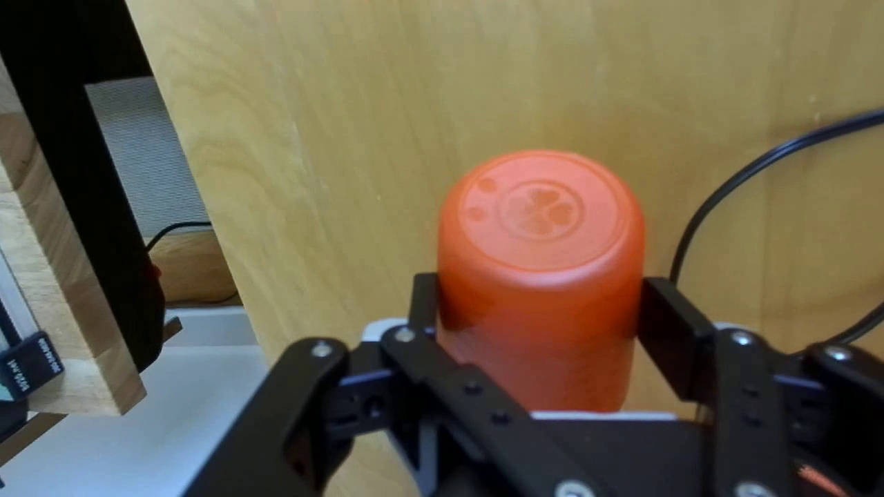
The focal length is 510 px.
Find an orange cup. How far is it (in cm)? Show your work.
Pixel: (541, 225)
Opposite edges: (439, 278), (640, 282)
Span in the image = sqrt((640 - 439)^2 + (282 - 278)^2) = 201 px
Real span: about 5.5 cm
Distance from the camera = focal length * real span / span in the image = 510 * 5.5 / 201 = 14.0 cm
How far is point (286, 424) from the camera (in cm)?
9.0
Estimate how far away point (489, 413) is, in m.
0.088
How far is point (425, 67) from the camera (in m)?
0.216
